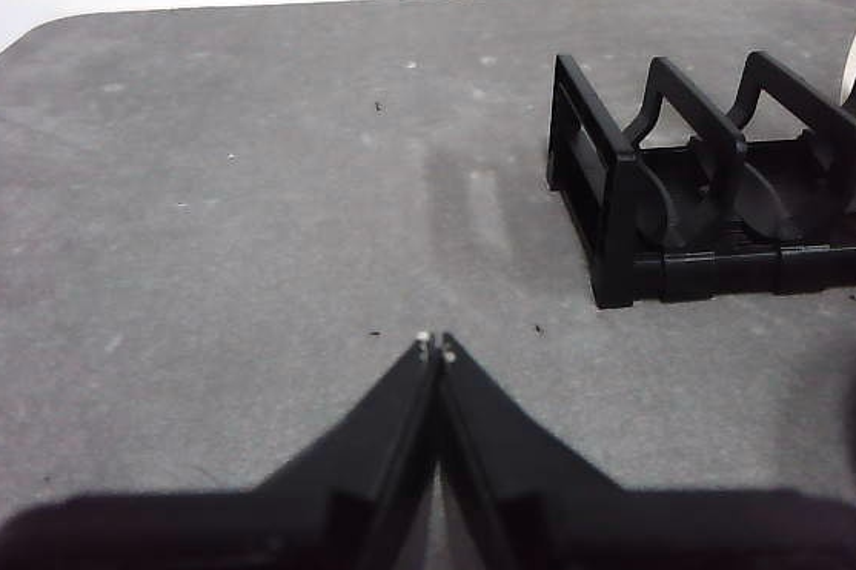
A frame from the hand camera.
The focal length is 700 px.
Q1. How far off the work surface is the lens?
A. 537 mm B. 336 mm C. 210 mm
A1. C

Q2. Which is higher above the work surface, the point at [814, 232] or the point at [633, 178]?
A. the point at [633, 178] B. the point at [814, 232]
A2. A

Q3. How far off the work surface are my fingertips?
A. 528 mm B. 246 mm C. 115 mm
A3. C

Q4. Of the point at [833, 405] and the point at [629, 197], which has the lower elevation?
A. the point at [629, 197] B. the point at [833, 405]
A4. B

